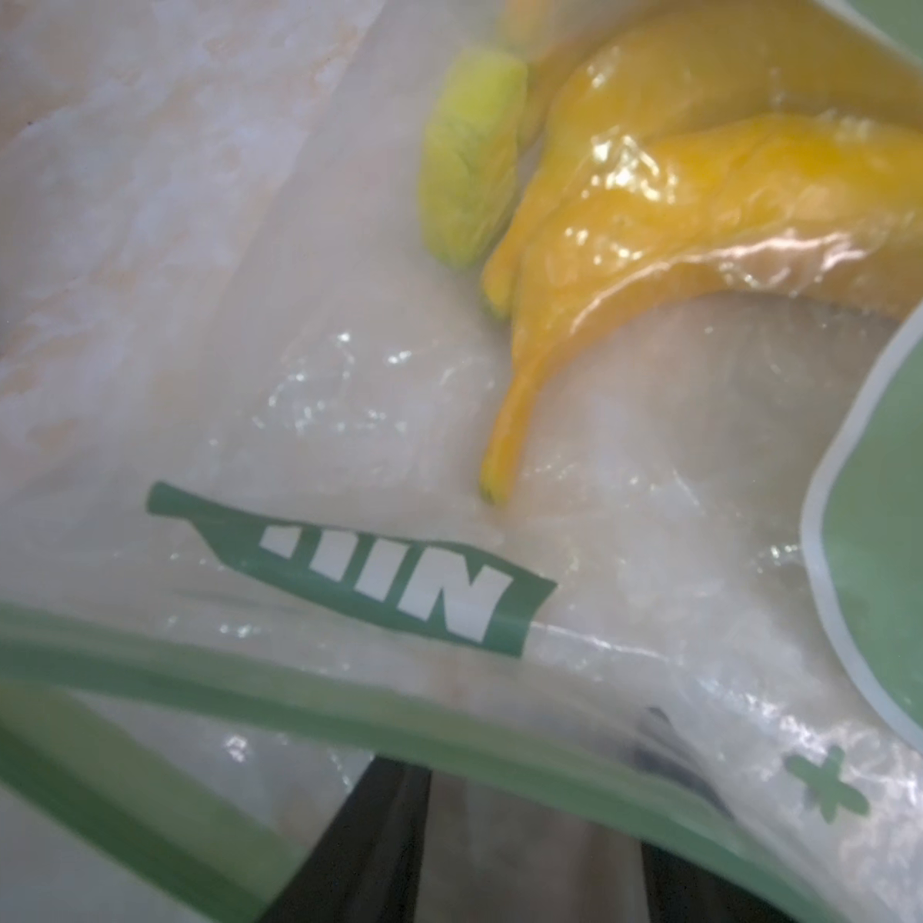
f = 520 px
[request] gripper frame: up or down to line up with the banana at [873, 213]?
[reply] Up
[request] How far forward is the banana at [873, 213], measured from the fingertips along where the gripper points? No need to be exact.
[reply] 3 cm
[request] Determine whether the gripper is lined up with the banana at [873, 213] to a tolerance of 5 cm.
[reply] No
